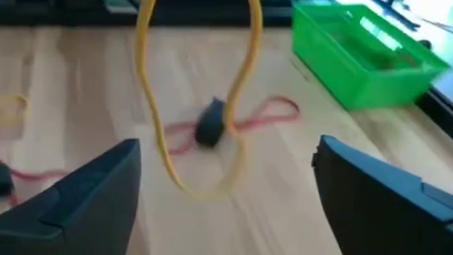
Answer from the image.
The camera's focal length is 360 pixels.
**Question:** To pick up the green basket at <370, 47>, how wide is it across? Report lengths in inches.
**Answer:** 6.4 in

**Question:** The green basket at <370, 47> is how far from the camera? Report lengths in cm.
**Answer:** 45.3 cm

